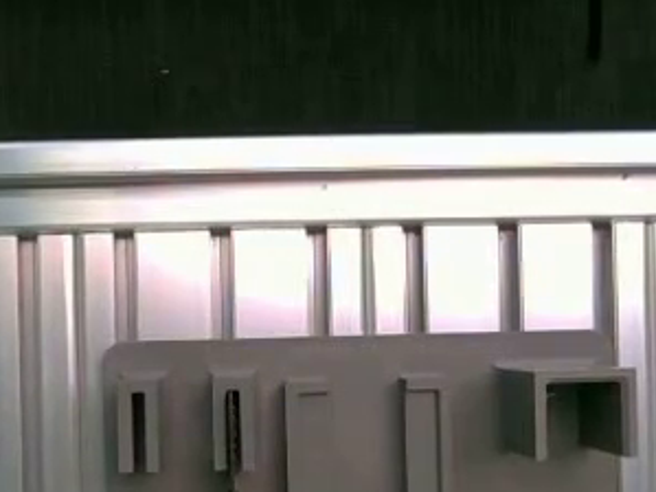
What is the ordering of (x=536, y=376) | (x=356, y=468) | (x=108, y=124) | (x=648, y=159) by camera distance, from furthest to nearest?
(x=108, y=124), (x=648, y=159), (x=356, y=468), (x=536, y=376)

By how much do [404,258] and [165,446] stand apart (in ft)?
0.41

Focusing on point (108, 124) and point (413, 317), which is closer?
point (413, 317)

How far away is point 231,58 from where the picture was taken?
1.22 m

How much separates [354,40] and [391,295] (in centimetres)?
92.6

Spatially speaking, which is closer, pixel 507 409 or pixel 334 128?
pixel 507 409

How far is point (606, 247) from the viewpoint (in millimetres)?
379

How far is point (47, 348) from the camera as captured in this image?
34.4 centimetres

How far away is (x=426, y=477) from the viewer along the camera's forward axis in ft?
1.12

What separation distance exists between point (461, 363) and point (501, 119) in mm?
935

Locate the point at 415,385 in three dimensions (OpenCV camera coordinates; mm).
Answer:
(34, 55, 342)

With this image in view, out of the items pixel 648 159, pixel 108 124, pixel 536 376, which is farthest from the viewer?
pixel 108 124

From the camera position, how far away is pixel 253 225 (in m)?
0.36

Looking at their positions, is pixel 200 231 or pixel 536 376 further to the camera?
pixel 200 231

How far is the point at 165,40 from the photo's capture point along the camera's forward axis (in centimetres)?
120.9

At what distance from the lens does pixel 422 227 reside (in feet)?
1.21

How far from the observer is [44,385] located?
34.2cm

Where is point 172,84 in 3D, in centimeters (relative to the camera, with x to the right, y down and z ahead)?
(-21.5, -21.9, 120.2)

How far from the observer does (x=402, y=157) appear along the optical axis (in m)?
0.37

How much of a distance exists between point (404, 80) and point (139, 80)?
364 millimetres

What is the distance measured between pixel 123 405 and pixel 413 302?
127 millimetres

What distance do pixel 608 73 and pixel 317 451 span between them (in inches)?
41.80

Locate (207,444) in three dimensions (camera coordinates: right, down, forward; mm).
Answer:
(-48, 80, 340)
